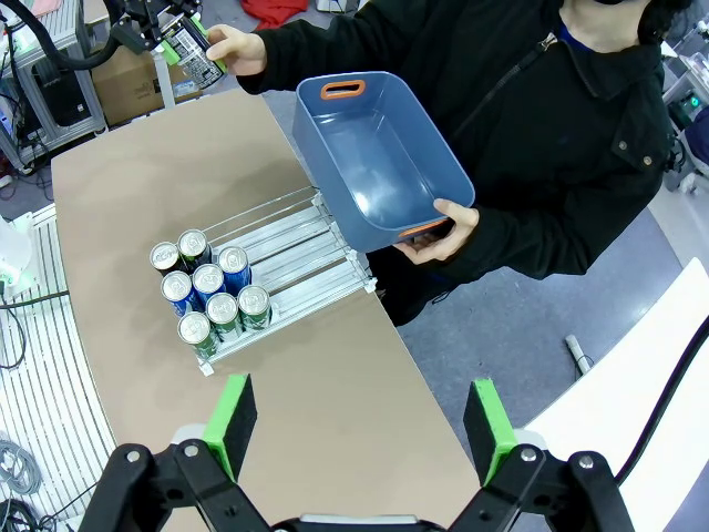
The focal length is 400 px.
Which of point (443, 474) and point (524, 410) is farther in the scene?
point (524, 410)

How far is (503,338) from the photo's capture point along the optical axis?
6.043 feet

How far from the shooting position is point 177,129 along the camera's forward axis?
886 millimetres

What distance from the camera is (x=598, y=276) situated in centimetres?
211.4

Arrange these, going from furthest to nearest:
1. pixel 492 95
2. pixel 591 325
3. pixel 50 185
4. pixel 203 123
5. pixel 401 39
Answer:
pixel 591 325 > pixel 50 185 > pixel 203 123 > pixel 401 39 > pixel 492 95

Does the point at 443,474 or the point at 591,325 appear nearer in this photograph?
the point at 443,474

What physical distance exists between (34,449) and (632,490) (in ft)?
4.898

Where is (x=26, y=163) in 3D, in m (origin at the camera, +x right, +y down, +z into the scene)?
(-1.739, -0.606, 1.535)

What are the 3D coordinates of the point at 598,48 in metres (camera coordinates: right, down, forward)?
(0.365, -0.340, 0.438)

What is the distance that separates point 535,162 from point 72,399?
105.9 centimetres

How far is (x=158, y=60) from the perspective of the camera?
5.084 ft

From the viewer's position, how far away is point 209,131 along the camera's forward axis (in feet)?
2.950

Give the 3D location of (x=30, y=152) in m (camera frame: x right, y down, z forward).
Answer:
(-1.690, -0.655, 1.513)

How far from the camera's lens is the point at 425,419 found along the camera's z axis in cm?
73.8

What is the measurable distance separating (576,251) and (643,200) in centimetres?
15.4

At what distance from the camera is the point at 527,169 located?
1.948 ft

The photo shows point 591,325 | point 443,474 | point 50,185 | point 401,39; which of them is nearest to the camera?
point 401,39

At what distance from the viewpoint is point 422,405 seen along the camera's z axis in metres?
0.747

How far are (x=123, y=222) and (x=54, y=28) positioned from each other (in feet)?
4.398

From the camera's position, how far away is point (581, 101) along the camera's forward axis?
19.32 inches

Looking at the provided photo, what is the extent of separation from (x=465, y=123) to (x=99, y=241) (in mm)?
777

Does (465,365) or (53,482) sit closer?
(53,482)

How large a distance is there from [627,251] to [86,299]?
2898 millimetres
